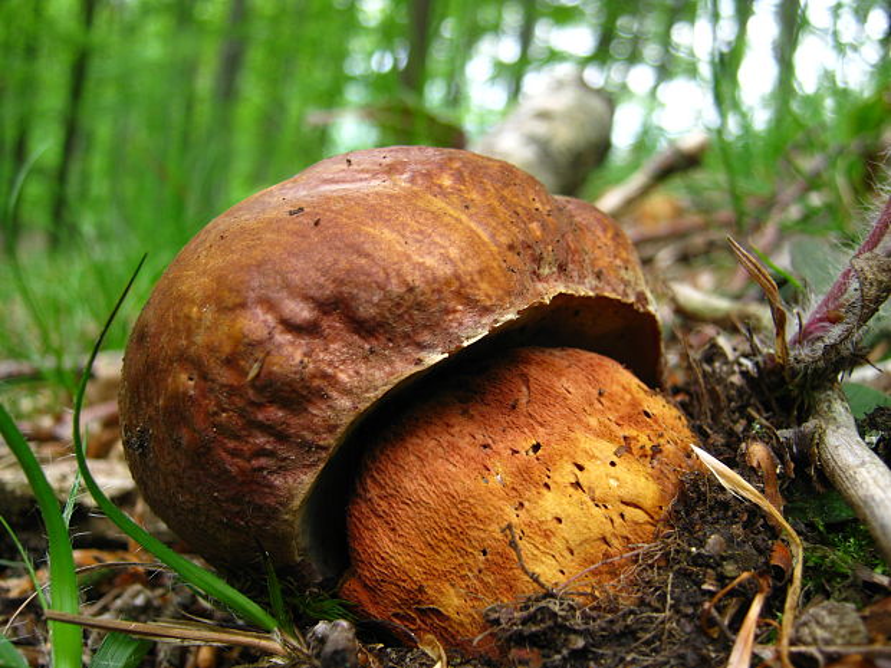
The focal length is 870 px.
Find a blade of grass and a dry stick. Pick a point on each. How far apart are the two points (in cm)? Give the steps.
Blade of grass: at (144, 535), depth ≈ 15.2 cm
Dry stick: at (654, 173), depth ≈ 43.3 cm
Gap in the image plane ≈ 19.5 cm
Depth gap = 43.3 - 15.2 = 28.1 cm
Straight-line distance = √(gap in the image plane² + depth gap²) = √(19.5² + 28.1²) = 34.2 cm
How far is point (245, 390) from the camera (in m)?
0.153
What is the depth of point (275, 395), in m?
0.152
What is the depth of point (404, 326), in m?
0.153
